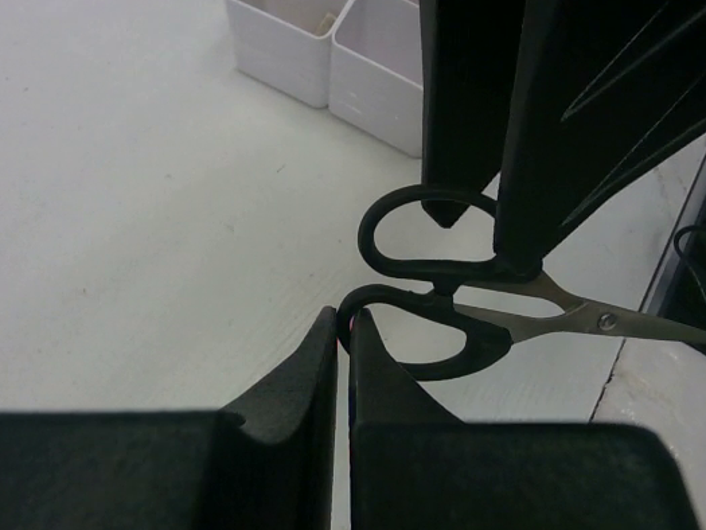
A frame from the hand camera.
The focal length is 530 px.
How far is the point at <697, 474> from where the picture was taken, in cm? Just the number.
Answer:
30.8
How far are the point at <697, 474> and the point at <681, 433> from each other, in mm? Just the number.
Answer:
24
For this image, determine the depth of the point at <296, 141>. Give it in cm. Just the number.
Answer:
41.3
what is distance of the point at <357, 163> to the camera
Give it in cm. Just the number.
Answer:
40.7
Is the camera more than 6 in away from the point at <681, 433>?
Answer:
Yes.
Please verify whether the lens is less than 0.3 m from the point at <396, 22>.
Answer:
No.
